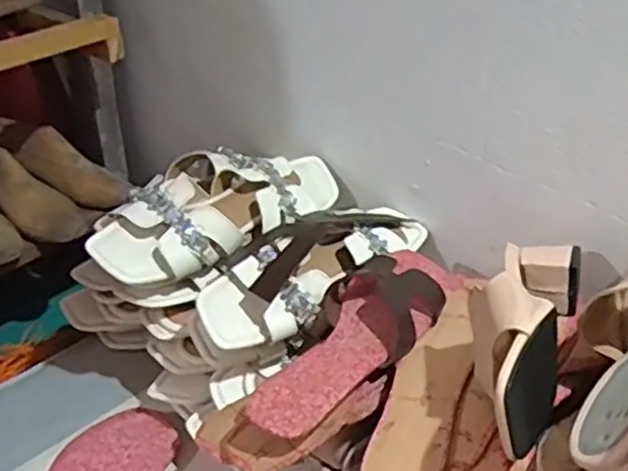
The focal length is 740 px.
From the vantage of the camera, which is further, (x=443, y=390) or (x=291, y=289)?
(x=291, y=289)

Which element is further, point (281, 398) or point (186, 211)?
point (186, 211)

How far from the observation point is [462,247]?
0.757 metres

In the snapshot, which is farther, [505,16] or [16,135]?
[16,135]

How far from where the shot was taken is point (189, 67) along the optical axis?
1221mm

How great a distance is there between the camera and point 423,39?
0.700 metres

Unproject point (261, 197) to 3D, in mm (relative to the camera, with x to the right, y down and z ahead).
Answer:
(-53, -40, 765)

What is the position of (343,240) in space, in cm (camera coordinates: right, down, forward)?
(2.9, 0.5, 71.8)

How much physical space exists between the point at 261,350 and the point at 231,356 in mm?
30

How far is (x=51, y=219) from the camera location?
0.958 m

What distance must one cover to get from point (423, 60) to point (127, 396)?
0.468 meters

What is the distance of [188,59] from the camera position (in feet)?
3.975

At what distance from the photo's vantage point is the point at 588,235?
2.098 feet

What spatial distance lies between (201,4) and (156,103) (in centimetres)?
17.8

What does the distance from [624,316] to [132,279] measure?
1.454 ft

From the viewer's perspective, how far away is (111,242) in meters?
0.716

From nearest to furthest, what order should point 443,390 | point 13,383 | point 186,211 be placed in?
point 443,390 < point 186,211 < point 13,383

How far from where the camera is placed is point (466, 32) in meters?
0.663

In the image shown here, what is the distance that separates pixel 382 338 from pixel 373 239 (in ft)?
0.426

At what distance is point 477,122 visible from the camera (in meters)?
0.685

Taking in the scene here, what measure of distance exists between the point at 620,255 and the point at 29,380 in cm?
63.7

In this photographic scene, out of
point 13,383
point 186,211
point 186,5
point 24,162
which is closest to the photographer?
point 186,211

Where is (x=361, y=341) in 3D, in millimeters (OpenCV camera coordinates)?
(40, 89, 618)
